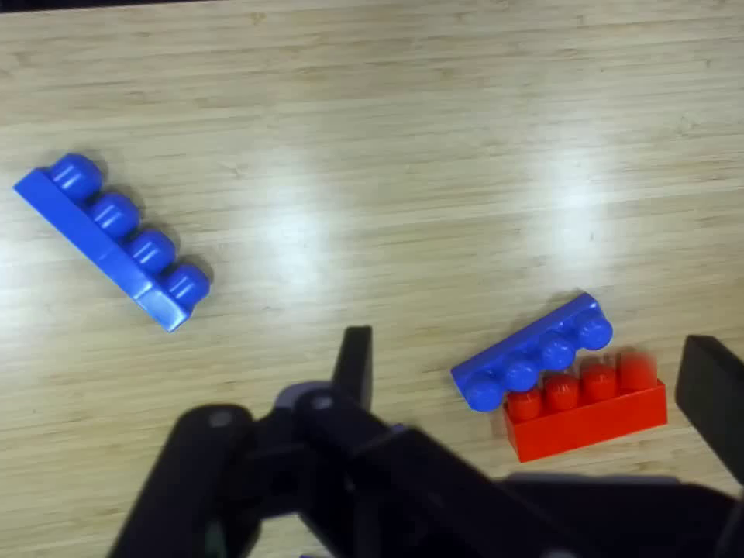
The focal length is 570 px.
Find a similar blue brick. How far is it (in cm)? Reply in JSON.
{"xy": [98, 223], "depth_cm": 35.5}
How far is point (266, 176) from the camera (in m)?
0.390
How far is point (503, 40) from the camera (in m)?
0.386
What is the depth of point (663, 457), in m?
0.527
